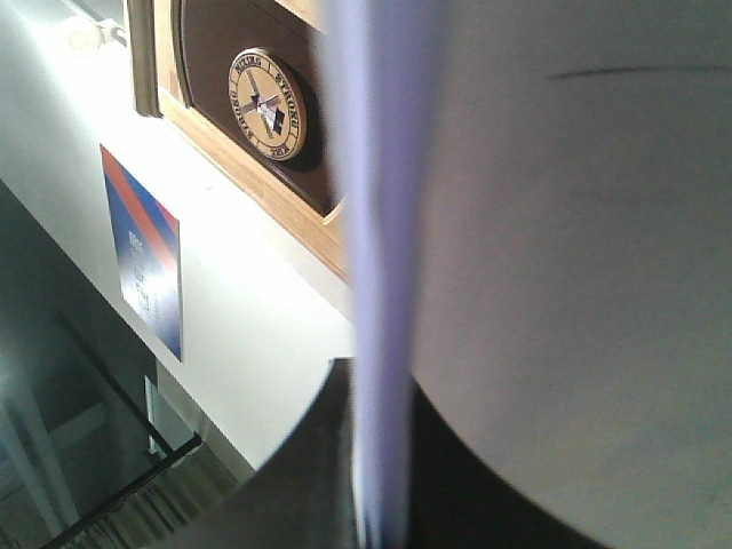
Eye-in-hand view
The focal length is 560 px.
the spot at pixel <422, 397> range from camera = 9.6 centimetres
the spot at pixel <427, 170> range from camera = 38.5 centimetres
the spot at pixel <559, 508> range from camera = 46.4 centimetres
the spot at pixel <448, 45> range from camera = 33.4 centimetres
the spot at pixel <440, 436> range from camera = 8.3 centimetres
